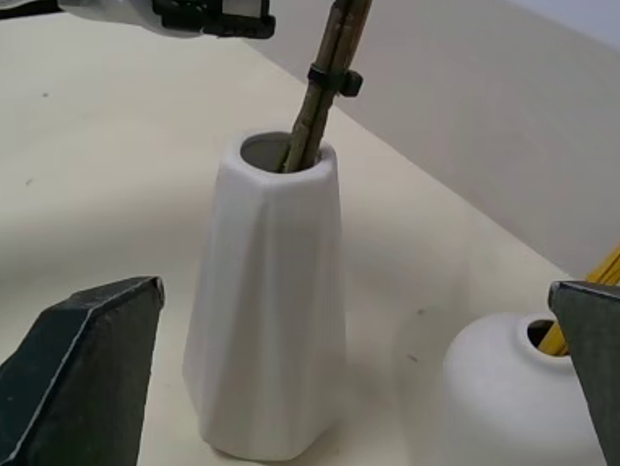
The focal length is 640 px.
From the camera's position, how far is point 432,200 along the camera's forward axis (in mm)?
491

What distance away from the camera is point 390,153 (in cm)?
54.3

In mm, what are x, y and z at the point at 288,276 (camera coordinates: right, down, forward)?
(-8, 16, 236)

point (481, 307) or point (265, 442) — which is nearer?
point (265, 442)

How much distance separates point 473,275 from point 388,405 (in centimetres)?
13.1

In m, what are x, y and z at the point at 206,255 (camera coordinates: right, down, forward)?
(-0.040, 0.009, 0.251)

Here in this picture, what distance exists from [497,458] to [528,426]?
0.061ft

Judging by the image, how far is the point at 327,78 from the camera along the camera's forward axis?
0.691ft

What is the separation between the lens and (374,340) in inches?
14.31

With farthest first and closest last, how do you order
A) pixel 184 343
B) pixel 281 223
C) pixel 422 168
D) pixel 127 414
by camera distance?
pixel 422 168 > pixel 184 343 > pixel 281 223 > pixel 127 414

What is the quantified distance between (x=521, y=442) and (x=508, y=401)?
0.048 feet

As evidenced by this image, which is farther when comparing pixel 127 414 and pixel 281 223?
pixel 281 223

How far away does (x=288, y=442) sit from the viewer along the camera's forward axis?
0.279 m

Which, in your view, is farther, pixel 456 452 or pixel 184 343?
pixel 184 343

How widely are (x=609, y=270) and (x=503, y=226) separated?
25.9 cm

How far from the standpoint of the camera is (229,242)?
0.236 meters

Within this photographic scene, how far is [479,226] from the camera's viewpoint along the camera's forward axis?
1.547ft

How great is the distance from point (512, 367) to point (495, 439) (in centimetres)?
2.7

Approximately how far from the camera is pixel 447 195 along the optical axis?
1.640 ft

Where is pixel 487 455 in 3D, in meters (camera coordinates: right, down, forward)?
(0.066, 0.083, 0.239)

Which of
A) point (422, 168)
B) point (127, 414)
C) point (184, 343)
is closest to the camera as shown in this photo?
point (127, 414)

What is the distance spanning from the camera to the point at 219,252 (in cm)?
24.1

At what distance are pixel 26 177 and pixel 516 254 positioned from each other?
0.354 metres
